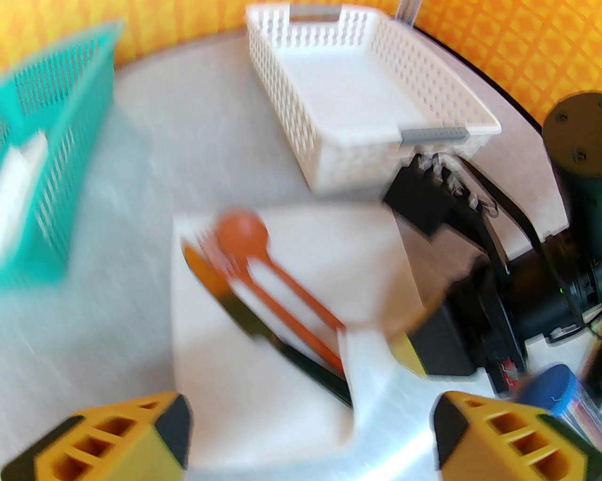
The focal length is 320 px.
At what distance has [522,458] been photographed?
0.044 meters

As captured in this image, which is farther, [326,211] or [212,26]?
[212,26]

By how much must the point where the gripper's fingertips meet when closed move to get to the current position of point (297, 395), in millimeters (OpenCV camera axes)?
(1, 56, 115)

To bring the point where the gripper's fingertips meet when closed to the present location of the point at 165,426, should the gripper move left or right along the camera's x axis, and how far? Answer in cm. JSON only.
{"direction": "left", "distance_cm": 3.2}

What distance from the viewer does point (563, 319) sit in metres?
0.127

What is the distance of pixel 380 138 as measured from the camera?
0.214m

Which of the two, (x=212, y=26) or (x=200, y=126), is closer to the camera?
(x=200, y=126)

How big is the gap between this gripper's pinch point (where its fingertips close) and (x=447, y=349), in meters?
0.127

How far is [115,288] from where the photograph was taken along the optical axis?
223 mm

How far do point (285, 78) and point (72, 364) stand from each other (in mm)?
308

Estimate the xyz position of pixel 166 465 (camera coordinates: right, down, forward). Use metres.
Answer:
(-0.037, 0.058, 0.064)

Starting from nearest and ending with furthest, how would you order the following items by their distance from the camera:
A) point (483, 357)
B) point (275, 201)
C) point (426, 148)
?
1. point (483, 357)
2. point (426, 148)
3. point (275, 201)

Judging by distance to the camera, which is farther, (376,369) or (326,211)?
(326,211)

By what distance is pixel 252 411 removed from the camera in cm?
19.8

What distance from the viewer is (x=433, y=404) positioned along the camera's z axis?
0.081m

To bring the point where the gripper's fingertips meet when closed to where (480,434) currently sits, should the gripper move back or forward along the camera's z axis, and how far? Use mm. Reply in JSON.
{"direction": "back", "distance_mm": 34}

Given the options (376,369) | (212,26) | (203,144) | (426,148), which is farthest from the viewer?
(212,26)

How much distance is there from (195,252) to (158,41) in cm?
40.6

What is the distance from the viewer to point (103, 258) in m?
0.232

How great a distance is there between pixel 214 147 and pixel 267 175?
0.067m

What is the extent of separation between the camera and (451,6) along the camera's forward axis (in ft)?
1.554

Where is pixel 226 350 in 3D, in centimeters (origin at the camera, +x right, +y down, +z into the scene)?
(-5.5, 7.1, 21.5)

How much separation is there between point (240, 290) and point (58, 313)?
169mm

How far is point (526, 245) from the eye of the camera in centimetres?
29.8

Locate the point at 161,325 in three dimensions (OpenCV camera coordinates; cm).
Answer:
(-10.8, 5.6, 21.6)

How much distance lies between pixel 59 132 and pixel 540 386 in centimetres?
44.3

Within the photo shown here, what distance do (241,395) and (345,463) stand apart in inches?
3.61
